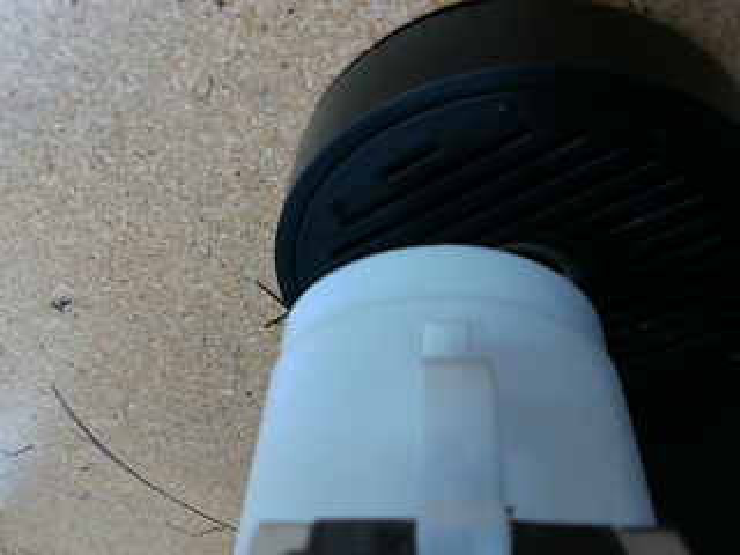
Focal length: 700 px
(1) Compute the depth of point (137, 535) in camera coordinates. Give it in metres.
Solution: around 0.373 m
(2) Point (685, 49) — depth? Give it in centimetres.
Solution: around 14.4 cm
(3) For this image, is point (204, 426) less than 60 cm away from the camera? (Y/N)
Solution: Y
